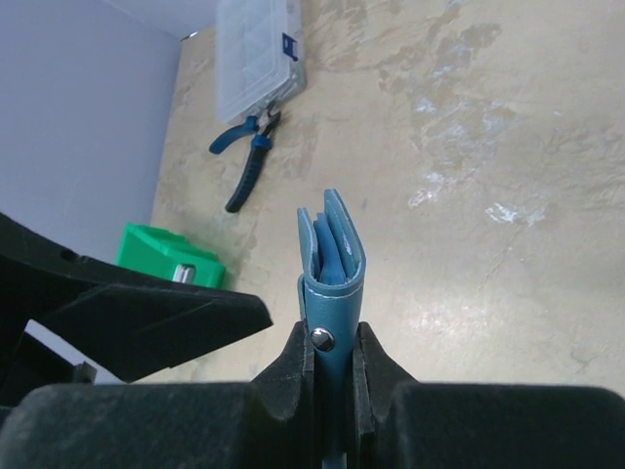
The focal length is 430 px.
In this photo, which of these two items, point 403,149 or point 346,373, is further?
point 403,149

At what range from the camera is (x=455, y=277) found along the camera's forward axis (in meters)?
0.338

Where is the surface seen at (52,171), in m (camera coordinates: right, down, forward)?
(-0.402, -0.097, 0.683)

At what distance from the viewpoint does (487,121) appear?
343mm

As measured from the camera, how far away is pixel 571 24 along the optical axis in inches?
12.17

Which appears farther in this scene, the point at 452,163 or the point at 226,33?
the point at 226,33

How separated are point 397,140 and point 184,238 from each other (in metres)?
0.376

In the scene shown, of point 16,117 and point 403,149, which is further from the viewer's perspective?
point 16,117

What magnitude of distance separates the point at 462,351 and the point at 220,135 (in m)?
0.471

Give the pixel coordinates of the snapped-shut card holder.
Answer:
[331, 252]

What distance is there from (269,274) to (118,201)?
38.6cm

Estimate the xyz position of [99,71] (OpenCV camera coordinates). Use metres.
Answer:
(-0.353, -0.269, 0.727)

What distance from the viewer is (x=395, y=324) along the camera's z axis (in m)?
0.371

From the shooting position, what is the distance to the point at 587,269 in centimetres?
27.2

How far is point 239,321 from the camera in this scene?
0.183 metres

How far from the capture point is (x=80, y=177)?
70.9 cm

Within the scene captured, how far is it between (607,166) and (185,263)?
445mm

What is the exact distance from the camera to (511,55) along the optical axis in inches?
13.34
